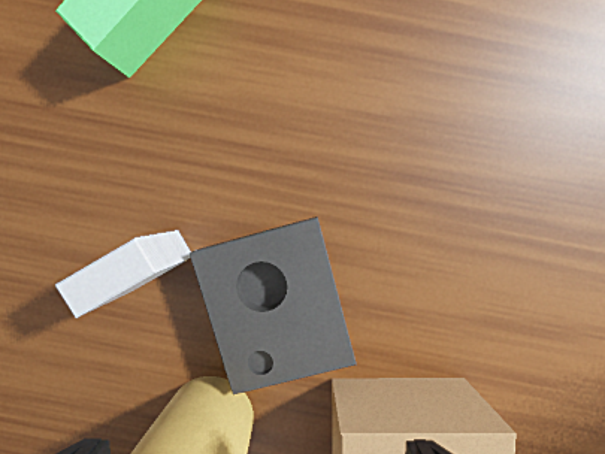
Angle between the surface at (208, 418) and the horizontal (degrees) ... 89
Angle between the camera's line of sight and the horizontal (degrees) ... 87
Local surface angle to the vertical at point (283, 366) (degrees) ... 90
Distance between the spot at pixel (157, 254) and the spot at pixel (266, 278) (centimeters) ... 5.3
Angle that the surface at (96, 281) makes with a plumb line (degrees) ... 90
